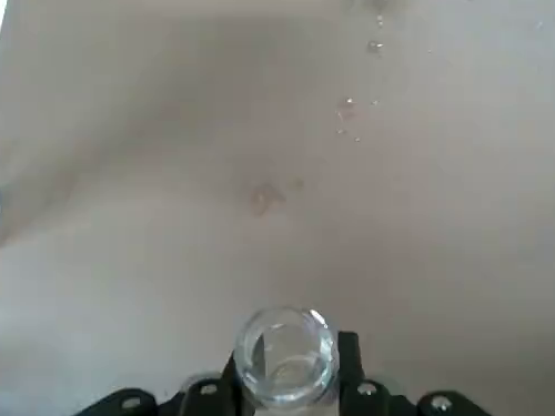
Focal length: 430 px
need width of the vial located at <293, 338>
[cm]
3.0 centimeters.
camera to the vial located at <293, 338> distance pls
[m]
0.134 meters.
